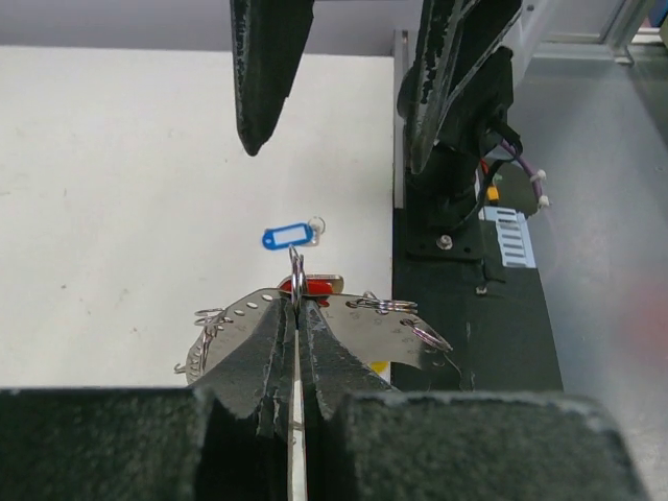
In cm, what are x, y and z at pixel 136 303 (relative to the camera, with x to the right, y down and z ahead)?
(-17.3, 4.6, 38.3)

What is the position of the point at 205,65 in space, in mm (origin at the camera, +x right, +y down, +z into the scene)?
(-174, -249, 599)

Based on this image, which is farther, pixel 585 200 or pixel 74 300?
pixel 585 200

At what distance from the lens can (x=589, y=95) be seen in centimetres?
57.4

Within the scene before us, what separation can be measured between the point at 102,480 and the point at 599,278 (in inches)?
18.09

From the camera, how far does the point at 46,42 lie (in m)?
0.695

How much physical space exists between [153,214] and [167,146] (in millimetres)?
100

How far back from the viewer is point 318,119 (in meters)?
0.536

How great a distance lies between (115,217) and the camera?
1.442ft

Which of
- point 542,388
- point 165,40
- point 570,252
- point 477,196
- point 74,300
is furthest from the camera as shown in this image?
point 165,40

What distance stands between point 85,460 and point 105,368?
0.366 metres

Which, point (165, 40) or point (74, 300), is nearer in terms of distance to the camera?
point (74, 300)

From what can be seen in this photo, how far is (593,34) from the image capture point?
0.632 m

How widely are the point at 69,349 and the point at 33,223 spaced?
0.156m

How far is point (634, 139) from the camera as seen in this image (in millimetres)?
527

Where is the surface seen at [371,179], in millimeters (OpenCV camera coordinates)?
(38, -75, 479)

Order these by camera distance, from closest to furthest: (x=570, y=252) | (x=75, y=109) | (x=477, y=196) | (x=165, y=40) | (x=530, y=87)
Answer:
(x=570, y=252), (x=477, y=196), (x=75, y=109), (x=530, y=87), (x=165, y=40)

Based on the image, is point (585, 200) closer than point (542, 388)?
No

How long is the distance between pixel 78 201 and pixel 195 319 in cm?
19.7

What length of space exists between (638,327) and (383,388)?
39.4 centimetres

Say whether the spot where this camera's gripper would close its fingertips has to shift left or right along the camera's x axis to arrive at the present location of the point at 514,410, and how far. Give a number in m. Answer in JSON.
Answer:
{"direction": "right", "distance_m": 0.025}

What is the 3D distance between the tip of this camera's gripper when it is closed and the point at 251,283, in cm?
25.7

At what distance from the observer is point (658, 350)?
0.375 metres

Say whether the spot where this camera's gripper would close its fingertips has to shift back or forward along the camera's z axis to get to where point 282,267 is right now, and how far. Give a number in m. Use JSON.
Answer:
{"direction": "forward", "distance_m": 0.261}

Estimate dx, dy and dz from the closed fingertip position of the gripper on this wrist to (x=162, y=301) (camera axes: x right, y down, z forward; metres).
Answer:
(-0.138, 0.024, 0.236)

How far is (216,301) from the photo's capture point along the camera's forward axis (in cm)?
38.7

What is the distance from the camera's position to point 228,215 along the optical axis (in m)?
0.444
